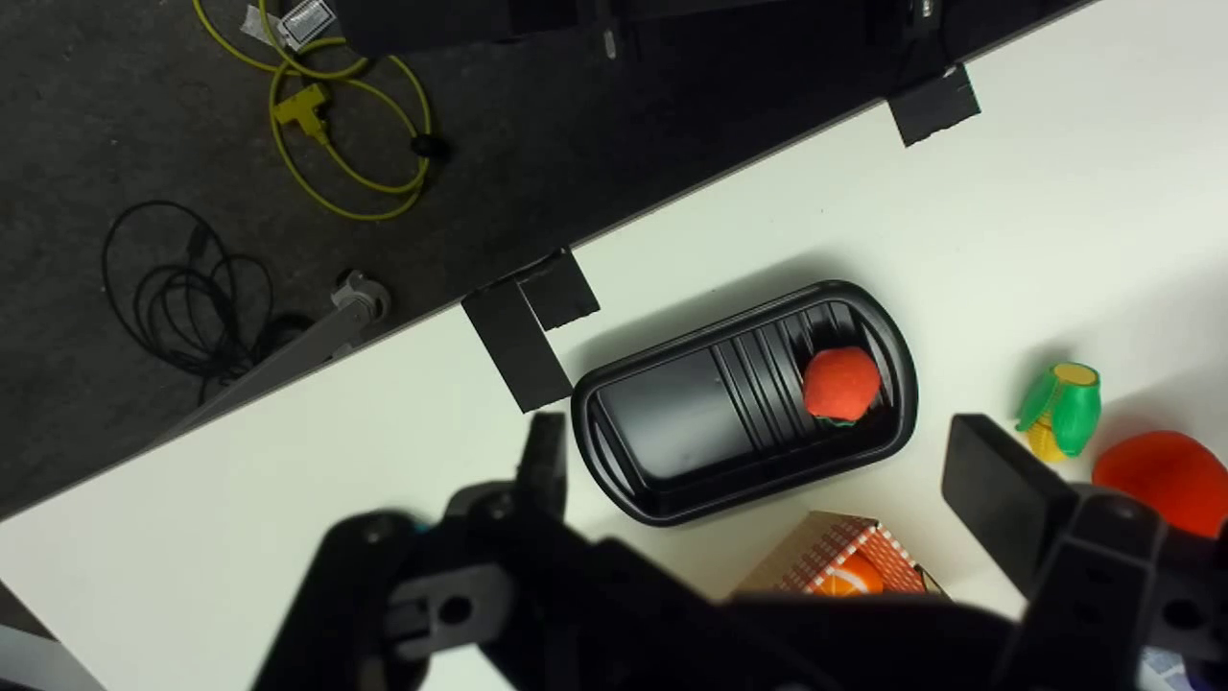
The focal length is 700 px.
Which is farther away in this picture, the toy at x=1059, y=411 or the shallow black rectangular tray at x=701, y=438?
shallow black rectangular tray
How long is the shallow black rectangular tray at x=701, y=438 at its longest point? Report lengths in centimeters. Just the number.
26.1
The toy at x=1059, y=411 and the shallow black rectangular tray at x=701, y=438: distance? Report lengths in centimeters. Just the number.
25.5
